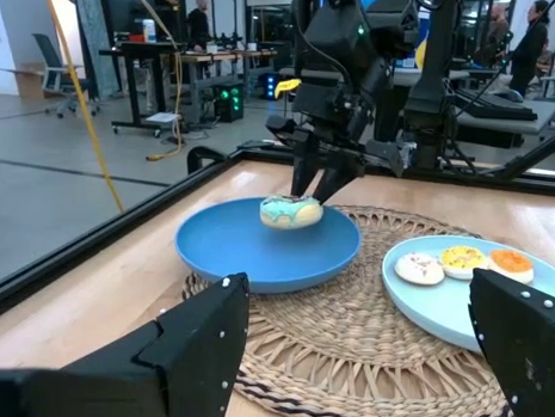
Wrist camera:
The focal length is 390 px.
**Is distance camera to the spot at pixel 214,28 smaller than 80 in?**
no

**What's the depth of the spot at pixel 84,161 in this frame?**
139.1 in

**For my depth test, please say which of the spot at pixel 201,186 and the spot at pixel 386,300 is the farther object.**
the spot at pixel 201,186

